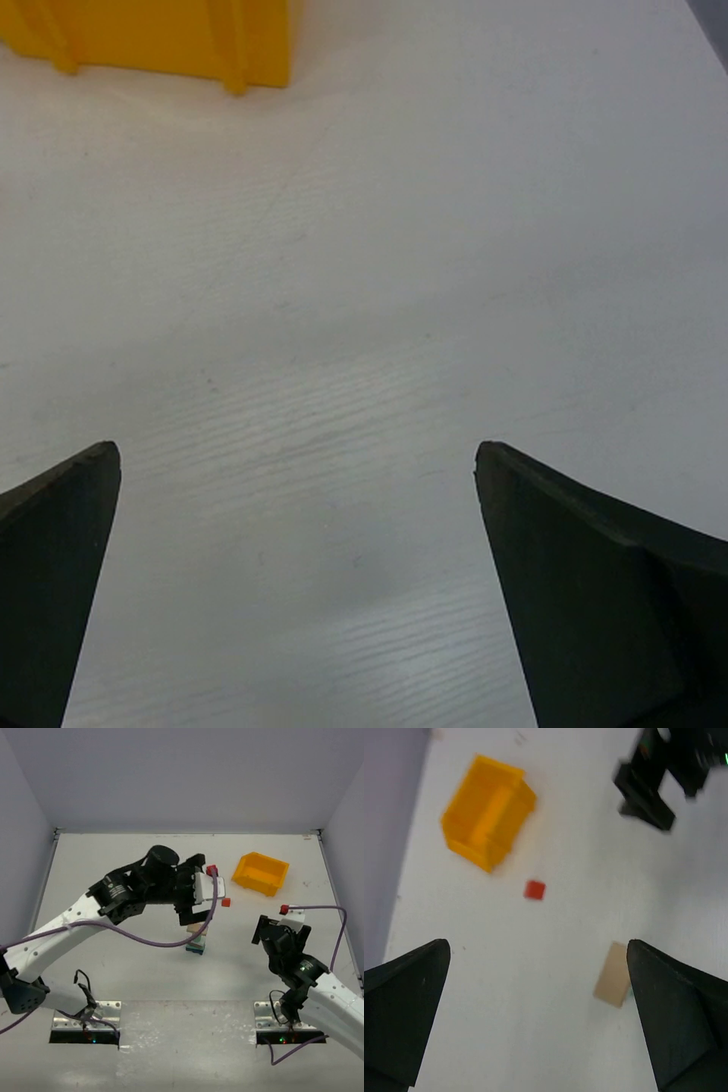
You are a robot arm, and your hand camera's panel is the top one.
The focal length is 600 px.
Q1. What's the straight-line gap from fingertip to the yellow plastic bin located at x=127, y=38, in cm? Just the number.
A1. 24.2

